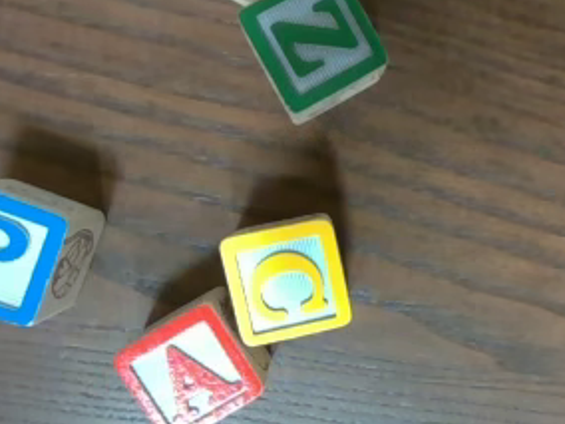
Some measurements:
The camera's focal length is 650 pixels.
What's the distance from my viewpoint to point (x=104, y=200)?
8.1 inches, roughly.
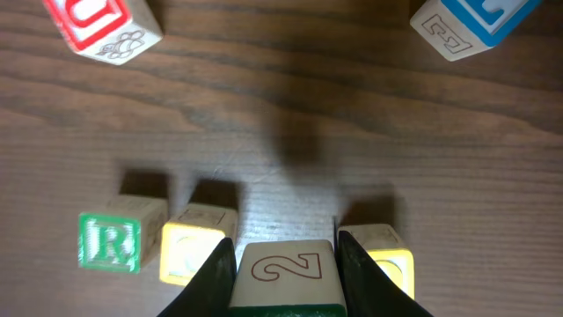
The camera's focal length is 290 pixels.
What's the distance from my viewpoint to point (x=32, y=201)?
6.5 inches, roughly.
